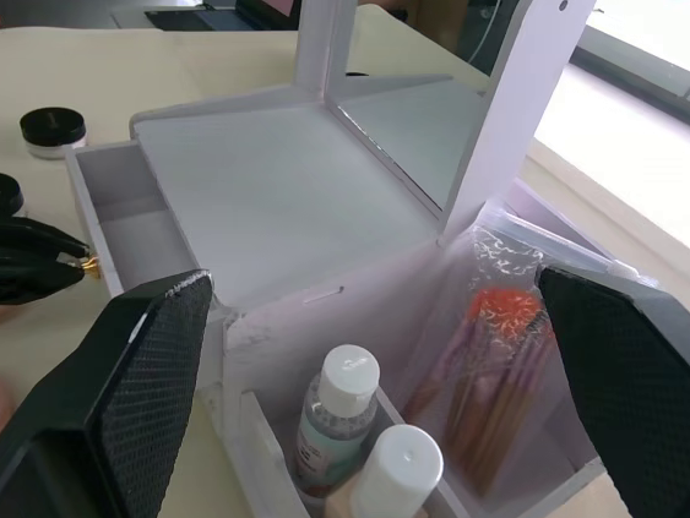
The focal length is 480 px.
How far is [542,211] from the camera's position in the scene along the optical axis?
279 millimetres

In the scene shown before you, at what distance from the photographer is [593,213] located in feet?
1.849

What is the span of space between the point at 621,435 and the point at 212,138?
261 millimetres

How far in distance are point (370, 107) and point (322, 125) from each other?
0.043 m

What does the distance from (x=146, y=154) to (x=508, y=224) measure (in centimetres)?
20.0

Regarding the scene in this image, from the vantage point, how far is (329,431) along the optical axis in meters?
0.214

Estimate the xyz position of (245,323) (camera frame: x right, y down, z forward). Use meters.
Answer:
(-0.042, 0.027, 0.203)

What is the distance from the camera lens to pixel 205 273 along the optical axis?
97 mm

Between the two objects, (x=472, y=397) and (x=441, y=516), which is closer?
(x=441, y=516)

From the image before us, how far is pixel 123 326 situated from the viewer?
0.225ft

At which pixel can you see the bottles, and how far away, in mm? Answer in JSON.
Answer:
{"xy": [336, 415], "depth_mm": 208}

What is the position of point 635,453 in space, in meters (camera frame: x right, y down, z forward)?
(0.043, 0.029, 0.073)

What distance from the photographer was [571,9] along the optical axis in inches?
7.13

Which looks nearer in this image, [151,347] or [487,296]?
[151,347]

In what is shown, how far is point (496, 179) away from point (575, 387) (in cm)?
16.5

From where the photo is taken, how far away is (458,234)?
0.255 meters

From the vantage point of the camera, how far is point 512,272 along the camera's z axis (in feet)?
0.848

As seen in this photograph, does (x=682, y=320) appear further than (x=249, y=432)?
No
